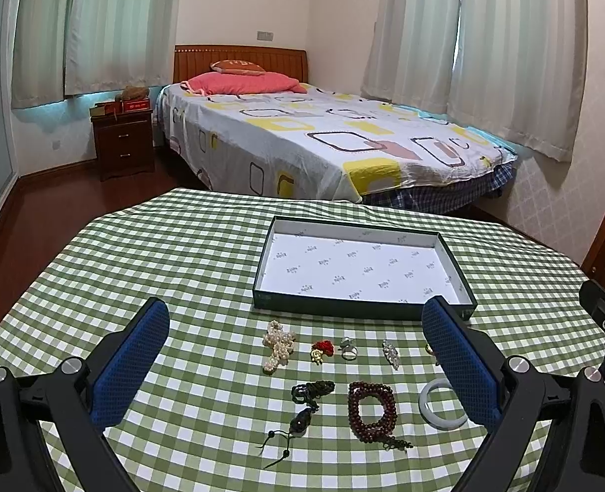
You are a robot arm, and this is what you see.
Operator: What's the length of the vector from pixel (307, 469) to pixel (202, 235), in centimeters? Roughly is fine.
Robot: 44 centimeters
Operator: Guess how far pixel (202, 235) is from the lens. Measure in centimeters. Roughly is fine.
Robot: Roughly 55 centimeters.
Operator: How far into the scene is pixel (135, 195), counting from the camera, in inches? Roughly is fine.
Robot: Around 67 inches.
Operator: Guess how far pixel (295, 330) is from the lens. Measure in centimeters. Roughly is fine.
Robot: 39 centimeters, roughly.
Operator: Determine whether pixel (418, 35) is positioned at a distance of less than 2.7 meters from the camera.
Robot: Yes.
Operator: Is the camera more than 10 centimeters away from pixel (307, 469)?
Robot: Yes.
